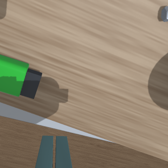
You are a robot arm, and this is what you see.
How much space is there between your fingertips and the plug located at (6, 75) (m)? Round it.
Approx. 0.09 m.

